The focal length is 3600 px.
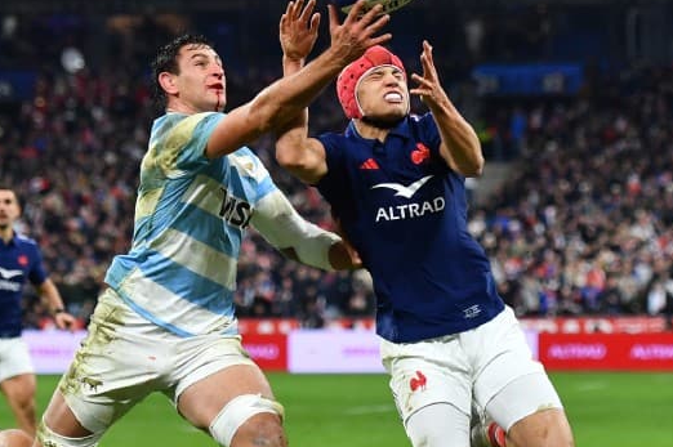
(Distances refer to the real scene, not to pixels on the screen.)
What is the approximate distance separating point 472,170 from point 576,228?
65.5 meters

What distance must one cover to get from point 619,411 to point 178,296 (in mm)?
32521

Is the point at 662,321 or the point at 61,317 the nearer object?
the point at 61,317

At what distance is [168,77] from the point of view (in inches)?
608

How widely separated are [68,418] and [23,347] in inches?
578

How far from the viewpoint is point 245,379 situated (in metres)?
14.9

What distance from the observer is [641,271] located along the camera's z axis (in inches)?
2940

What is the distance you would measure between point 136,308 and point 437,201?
146 centimetres

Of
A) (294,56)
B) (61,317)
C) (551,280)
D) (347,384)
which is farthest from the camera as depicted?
(551,280)

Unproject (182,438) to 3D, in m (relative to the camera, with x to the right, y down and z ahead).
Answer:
(-1.70, 2.38, 39.66)

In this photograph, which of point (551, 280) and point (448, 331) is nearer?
point (448, 331)

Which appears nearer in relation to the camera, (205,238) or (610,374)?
(205,238)

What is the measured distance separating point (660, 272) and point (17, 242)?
43834 mm

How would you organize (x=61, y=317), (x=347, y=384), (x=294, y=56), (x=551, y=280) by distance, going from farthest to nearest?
(x=551, y=280)
(x=347, y=384)
(x=61, y=317)
(x=294, y=56)

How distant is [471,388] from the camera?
14596 millimetres

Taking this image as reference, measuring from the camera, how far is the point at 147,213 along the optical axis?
15.4m

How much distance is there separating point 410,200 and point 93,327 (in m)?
1.74

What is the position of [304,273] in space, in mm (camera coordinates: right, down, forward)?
(-681, 1084, 77563)

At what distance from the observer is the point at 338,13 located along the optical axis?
14.2 m

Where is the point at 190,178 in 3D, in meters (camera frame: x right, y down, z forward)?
(-0.62, -0.19, 15.13)

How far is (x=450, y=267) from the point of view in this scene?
1477cm

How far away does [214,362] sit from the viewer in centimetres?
1510

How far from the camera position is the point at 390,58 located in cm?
1524
